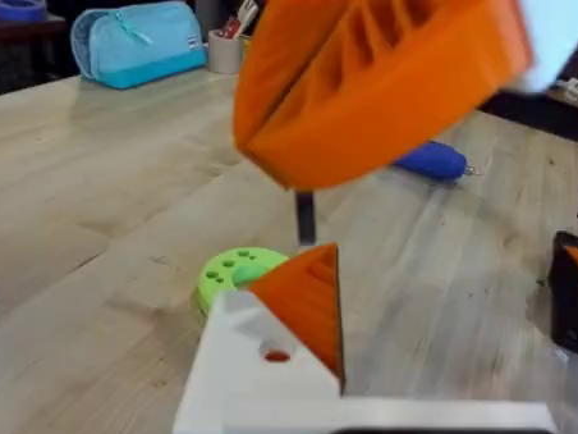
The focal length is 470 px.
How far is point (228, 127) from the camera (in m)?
0.649
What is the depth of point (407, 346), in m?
0.377
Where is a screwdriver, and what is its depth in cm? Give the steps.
Position in the image: (430, 161)
Opposite edges: (428, 179), (440, 144)
Apparent size = √((440 − 428)² + (179 − 144)²) = 37 px
True size ≈ 4.9 cm
Distance = focal length × true size ÷ apparent size = 470 × 4.9 ÷ 37 = 62.2 cm
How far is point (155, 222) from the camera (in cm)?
44.6
